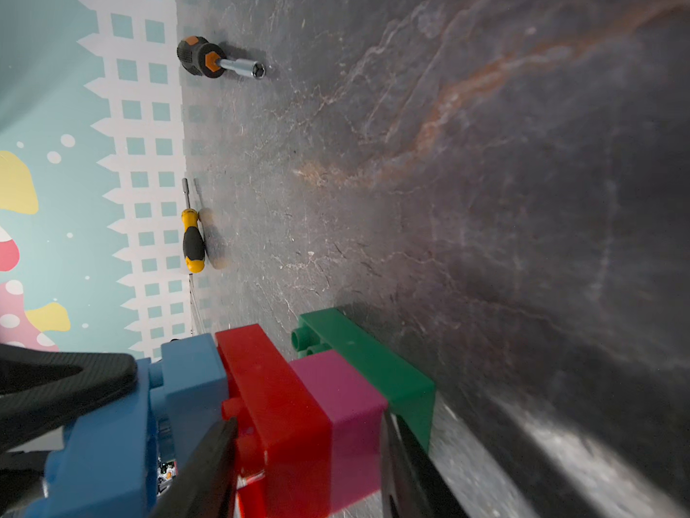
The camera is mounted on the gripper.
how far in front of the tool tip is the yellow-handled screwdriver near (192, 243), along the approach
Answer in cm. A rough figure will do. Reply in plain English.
The axial distance from the jaws to the yellow-handled screwdriver near (192, 243) is 40 centimeters.

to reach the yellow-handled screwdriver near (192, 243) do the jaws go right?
No

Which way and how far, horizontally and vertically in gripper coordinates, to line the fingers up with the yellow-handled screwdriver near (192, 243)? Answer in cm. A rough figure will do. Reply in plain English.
The alignment correction needed for the yellow-handled screwdriver near (192, 243) in gripper coordinates is 18 centimeters left and 11 centimeters down.

